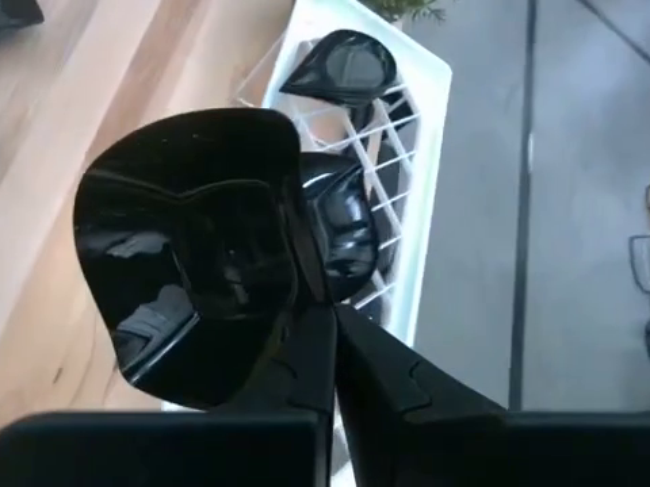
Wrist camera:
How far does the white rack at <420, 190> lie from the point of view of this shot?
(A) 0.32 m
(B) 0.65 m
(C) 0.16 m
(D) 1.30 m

A

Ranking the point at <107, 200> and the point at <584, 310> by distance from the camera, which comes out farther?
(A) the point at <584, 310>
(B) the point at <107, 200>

A

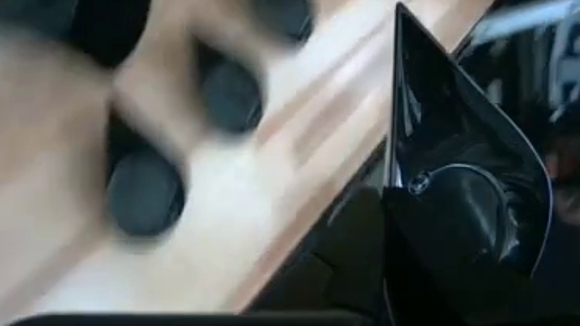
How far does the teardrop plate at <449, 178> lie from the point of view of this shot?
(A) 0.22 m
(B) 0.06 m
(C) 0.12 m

C

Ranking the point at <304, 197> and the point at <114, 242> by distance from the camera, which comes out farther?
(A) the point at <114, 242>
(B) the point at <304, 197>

B

